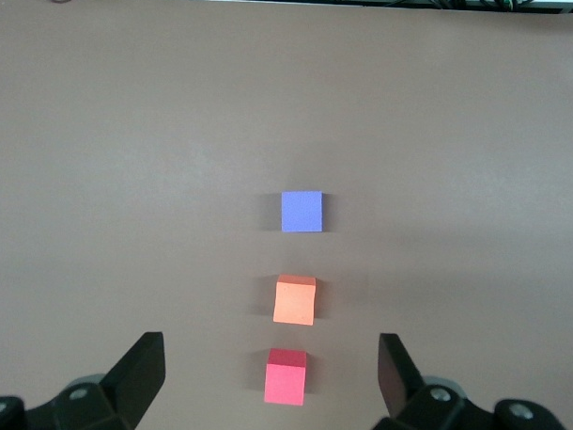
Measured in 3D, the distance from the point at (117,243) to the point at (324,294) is 362 mm.
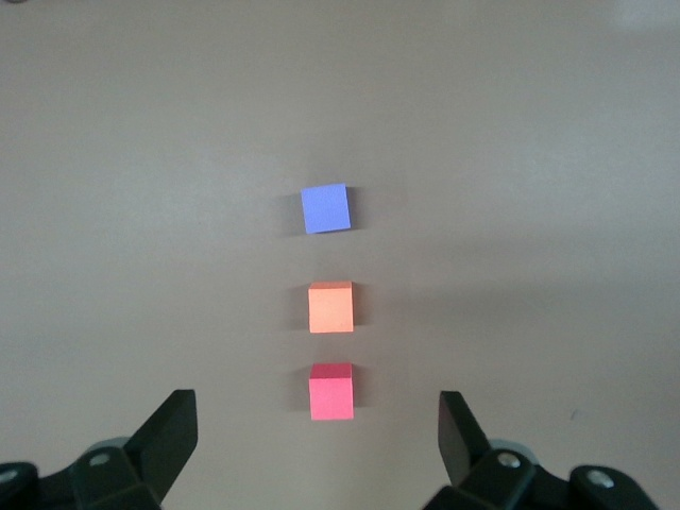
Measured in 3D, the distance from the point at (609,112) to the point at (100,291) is 809 mm.
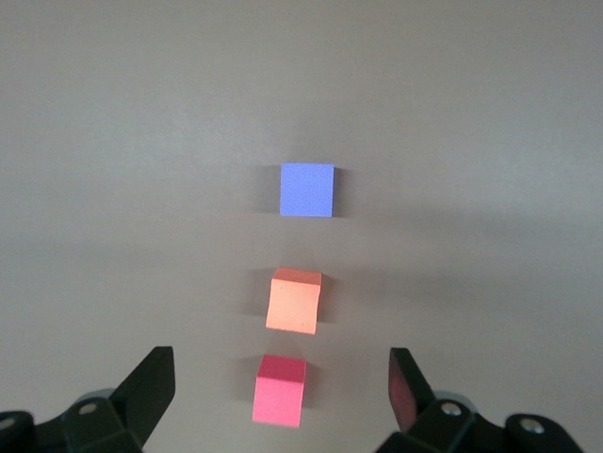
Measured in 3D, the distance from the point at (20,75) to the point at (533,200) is 686 mm.
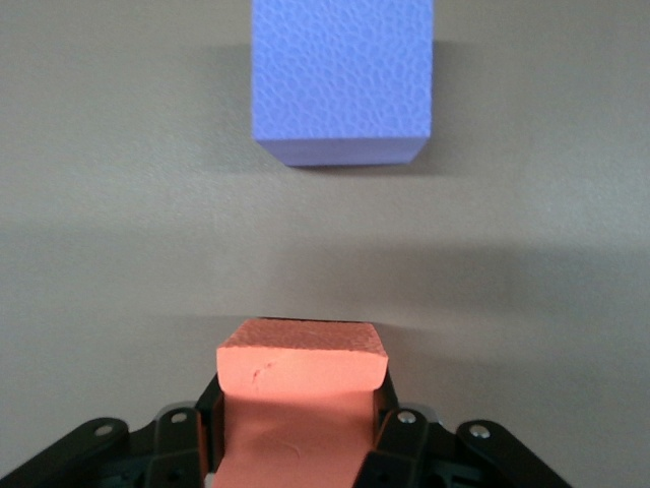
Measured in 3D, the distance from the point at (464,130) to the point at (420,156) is 23 mm.
